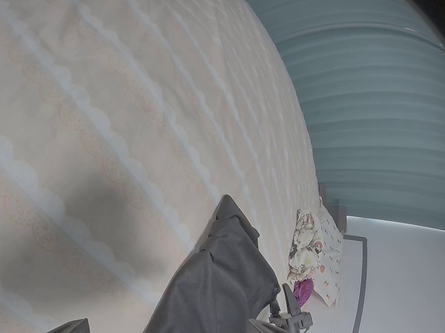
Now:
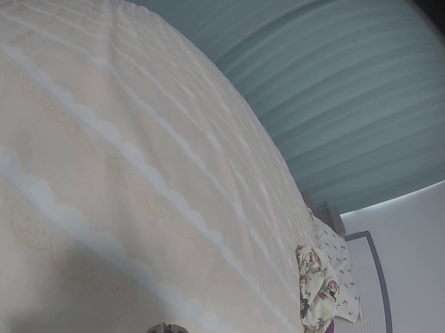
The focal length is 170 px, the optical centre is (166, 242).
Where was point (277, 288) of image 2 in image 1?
[278, 215]
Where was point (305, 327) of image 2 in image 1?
[290, 268]
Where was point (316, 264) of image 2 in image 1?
[310, 225]
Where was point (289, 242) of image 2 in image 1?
[294, 200]
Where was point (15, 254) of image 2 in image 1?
[195, 114]
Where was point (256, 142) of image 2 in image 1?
[290, 120]
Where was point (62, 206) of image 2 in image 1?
[209, 107]
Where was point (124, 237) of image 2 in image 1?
[225, 130]
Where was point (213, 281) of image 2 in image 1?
[250, 173]
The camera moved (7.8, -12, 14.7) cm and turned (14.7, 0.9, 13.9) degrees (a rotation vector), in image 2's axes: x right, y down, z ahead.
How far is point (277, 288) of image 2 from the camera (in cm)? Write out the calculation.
Same point in image 1: (278, 215)
Lens distortion: too large to triangulate
Depth: about 26.8 cm
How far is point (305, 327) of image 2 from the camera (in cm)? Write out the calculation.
Same point in image 1: (290, 268)
Lens distortion: too large to triangulate
Depth: about 37.9 cm
